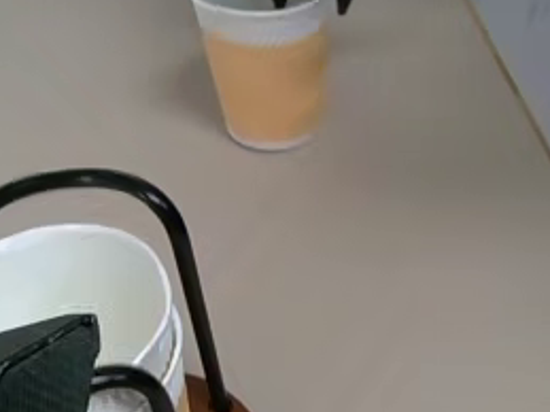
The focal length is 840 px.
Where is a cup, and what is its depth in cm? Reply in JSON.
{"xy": [268, 52], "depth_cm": 38.9}
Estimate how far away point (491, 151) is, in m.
0.409
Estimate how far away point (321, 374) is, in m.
0.331
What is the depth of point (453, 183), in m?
0.397
